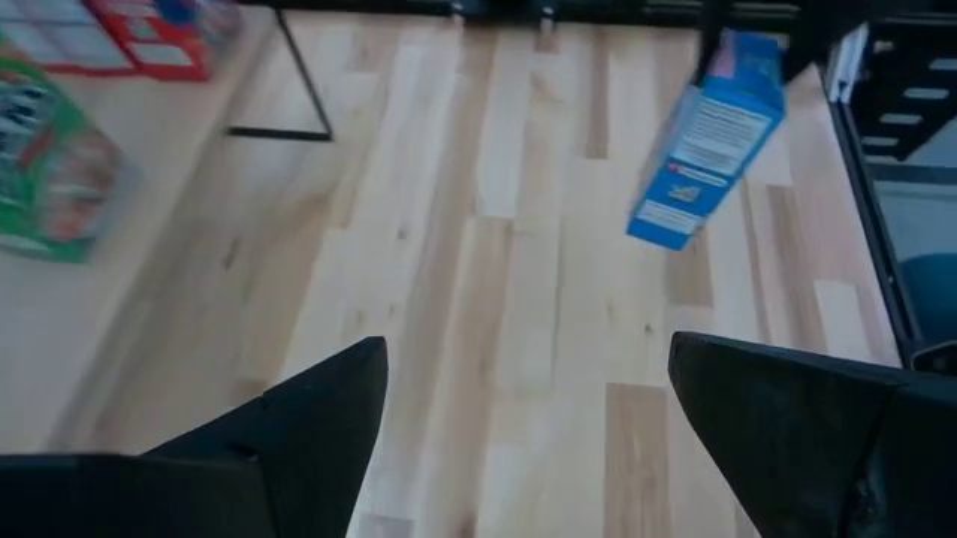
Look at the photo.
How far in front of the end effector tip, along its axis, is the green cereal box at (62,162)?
0.157 meters
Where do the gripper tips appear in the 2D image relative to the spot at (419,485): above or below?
above
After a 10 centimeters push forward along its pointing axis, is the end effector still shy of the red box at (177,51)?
yep
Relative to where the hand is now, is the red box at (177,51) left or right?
left
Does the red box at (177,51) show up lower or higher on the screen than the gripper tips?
higher
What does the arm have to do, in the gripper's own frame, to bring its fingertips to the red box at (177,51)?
0.212 meters to the left, 0.086 meters up, 0.248 meters forward
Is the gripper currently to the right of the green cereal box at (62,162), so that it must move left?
yep
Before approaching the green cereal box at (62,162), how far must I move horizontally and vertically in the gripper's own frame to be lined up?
0.230 meters to the left, 0.025 meters up
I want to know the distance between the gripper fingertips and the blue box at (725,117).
0.223 meters
